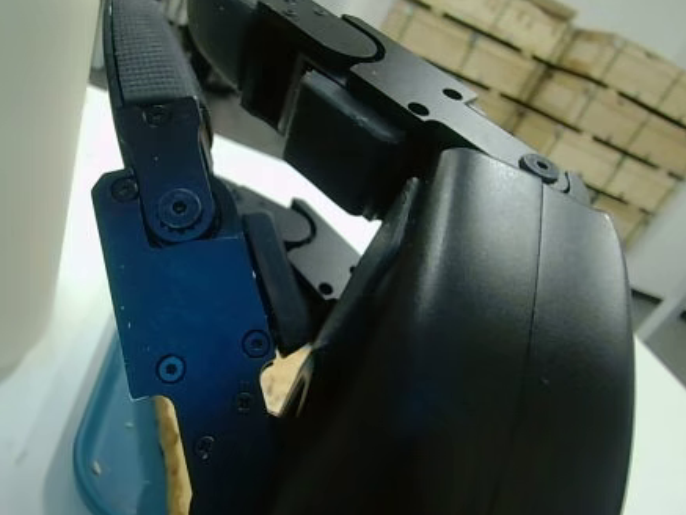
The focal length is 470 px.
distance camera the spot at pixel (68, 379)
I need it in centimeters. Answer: 20.5cm
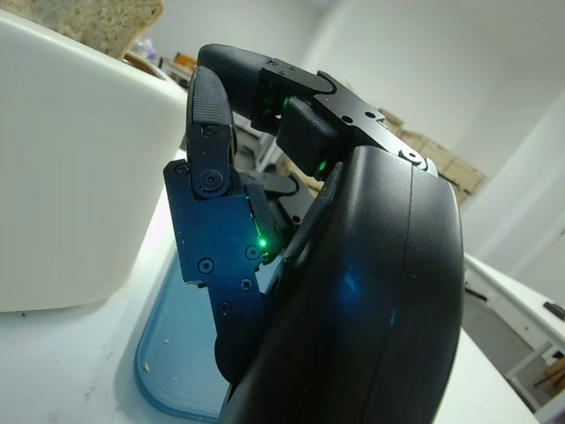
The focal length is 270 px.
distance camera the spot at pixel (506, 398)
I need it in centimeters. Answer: 37.4cm
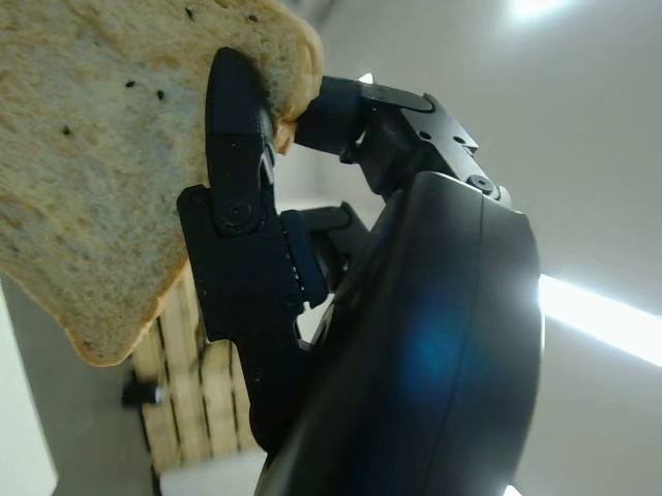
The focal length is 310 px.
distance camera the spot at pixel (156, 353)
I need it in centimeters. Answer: 297.4cm
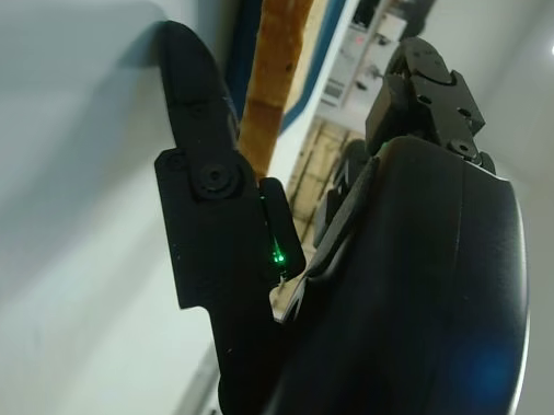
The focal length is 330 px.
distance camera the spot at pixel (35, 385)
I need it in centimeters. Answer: 13.0cm
